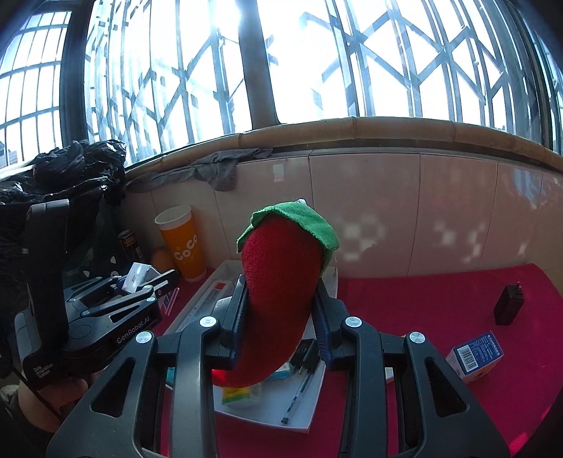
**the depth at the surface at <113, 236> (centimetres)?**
45

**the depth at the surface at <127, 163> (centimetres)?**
70

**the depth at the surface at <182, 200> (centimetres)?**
46

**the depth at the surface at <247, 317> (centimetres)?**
10

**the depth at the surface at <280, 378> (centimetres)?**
25

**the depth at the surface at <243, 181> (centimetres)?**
40

